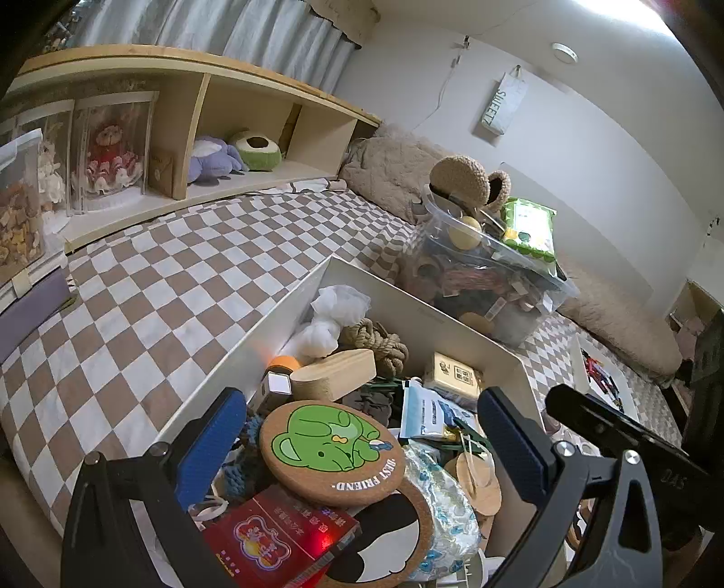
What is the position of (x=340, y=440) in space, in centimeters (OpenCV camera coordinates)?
(-1.3, 8.6, 16.9)

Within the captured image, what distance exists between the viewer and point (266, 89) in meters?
0.474

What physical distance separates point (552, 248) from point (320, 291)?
0.418 m

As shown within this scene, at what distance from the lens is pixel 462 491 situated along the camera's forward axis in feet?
0.536

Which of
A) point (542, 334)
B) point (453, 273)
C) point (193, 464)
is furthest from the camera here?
point (542, 334)

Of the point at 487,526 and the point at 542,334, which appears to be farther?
the point at 542,334

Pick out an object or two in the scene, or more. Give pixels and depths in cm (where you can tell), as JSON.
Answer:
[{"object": "wooden shelf", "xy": [253, 91]}, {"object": "green elephant", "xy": [333, 445], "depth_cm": 16.2}]

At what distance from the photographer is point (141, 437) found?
15.9 centimetres

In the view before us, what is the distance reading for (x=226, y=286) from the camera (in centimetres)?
34.4

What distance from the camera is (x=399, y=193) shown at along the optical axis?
91.3 cm

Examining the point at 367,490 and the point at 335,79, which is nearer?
the point at 367,490

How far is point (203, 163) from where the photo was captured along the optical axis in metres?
0.473

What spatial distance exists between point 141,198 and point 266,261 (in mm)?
290

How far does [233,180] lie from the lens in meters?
0.583

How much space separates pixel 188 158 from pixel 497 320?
0.683 metres

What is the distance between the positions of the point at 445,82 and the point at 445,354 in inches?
50.45

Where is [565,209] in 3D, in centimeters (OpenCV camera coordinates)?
(96.8, -47.3, 97.7)

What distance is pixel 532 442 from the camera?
0.068 metres
